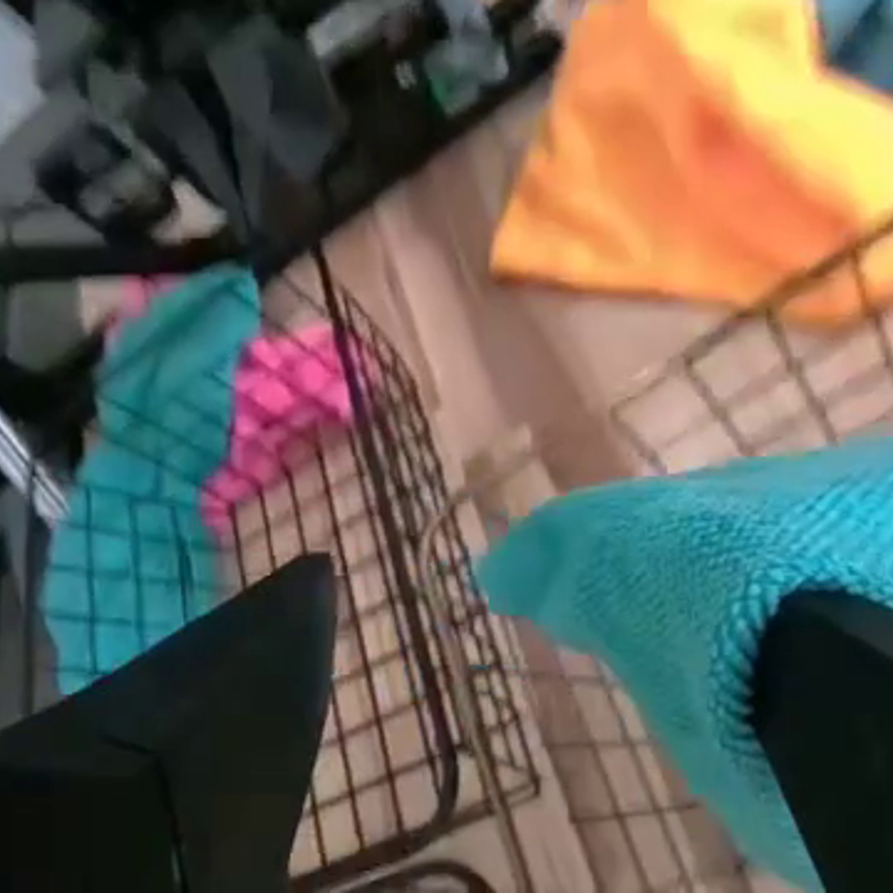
measured fingertip distance to the orange towel at (723, 159) ... 33.8 centimetres
the pink towel at (291, 398) offset from fingertips along pointing direction ... 39.3 centimetres
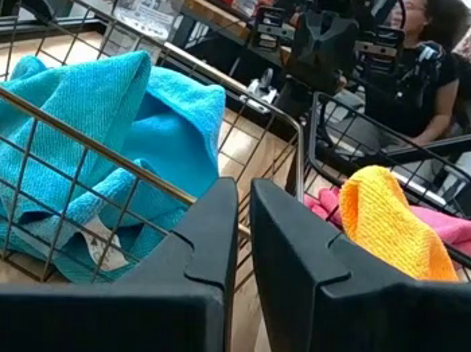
measured fingertip distance to the blue towel at (133, 105) ... 21.8 centimetres
the orange towel at (373, 206) offset from fingertips along pointing direction ... 9.7 centimetres
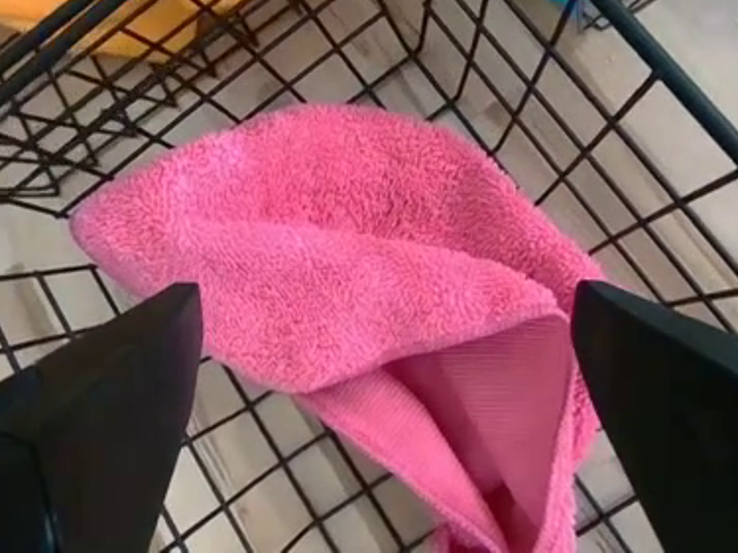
measured fingertip distance to the pink towel at (382, 266) ... 11.1 centimetres
